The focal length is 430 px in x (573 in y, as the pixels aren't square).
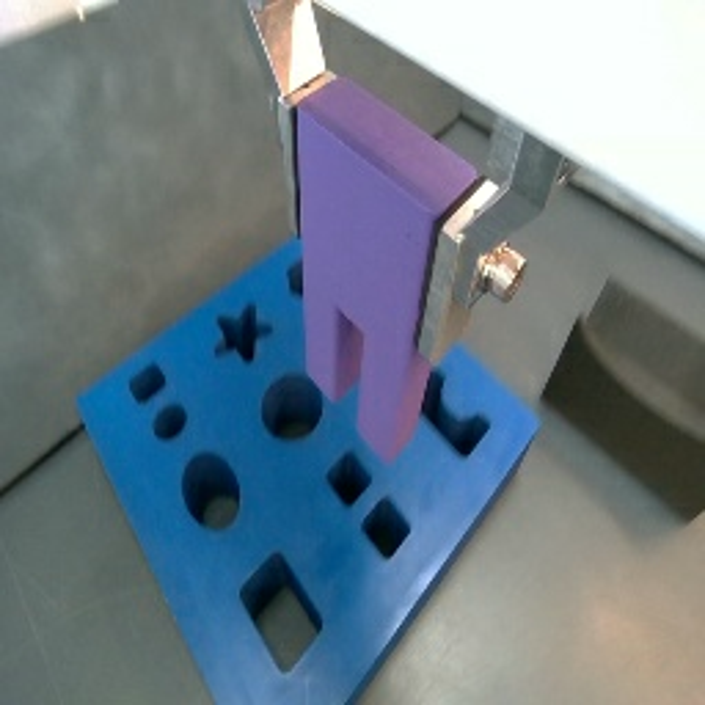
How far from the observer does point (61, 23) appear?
32.4cm

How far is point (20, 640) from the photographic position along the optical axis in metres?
0.27

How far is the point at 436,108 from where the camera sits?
1.810 feet

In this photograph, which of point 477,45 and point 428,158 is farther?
point 428,158

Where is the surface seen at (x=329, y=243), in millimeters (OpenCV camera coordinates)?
(-5, -29, 149)

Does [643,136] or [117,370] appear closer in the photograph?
[643,136]

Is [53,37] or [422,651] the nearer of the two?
[422,651]

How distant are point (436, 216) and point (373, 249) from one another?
0.03 metres

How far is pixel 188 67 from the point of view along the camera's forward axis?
14.79 inches

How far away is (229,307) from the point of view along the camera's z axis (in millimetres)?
338

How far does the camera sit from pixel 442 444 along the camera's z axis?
28.0cm

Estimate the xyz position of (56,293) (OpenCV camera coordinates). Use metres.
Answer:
(-0.219, -0.036, 0.326)

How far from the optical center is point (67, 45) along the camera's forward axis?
1.070ft

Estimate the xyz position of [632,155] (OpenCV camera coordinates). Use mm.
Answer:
(43, -23, 64)

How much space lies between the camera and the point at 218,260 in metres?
0.40

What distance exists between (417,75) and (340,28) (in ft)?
0.39

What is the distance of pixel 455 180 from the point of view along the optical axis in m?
0.12

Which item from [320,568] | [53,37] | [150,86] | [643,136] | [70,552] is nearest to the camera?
[643,136]

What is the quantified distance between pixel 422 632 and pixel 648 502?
186mm

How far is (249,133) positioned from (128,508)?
10.88 inches

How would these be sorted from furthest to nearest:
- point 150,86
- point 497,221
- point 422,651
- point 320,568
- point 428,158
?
point 150,86 > point 422,651 > point 320,568 > point 428,158 > point 497,221

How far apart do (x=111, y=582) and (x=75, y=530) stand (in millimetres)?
44

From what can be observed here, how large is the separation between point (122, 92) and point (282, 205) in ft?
0.51
